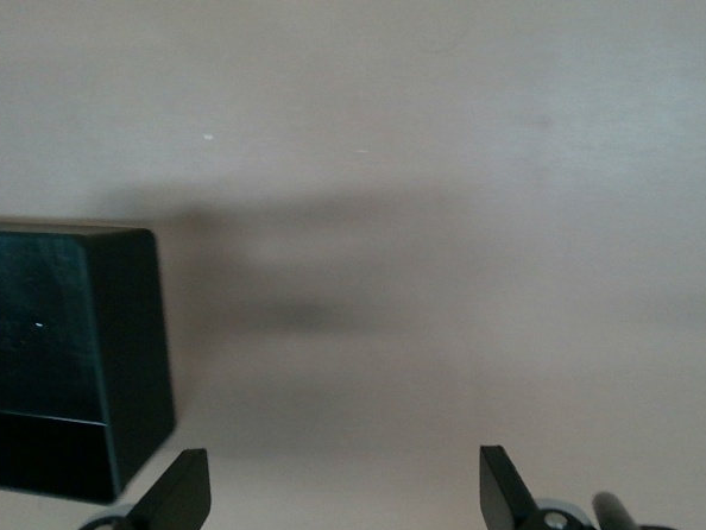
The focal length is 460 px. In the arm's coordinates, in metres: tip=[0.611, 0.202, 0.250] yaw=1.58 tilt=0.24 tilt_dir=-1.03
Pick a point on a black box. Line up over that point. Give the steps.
Black box: at (82, 401)
Spot straight below the gripper: (420, 287)
Gap right in the picture: about -0.340 m
Gap up in the picture: about -0.124 m
Picture right, in the arm's axes = (cos(yaw), sin(yaw)) = (cos(1.58), sin(1.58)) = (-0.009, 1.000)
Picture up, in the arm's axes = (-sin(yaw), cos(yaw)) = (-1.000, -0.009)
Move = gap right * picture right + gap up * picture up = -0.340 * (-0.009, 1.000) + (-0.124) * (-1.000, -0.009) = (0.127, -0.339) m
Target = tip + move = (0.611, 0.202) + (0.127, -0.339) = (0.738, -0.137) m
Distance to move = sqrt(0.127^2 + (-0.339)^2) = 0.362 m
Lined up before the move (within 0.02 m)? 0.362 >= 0.02, so no
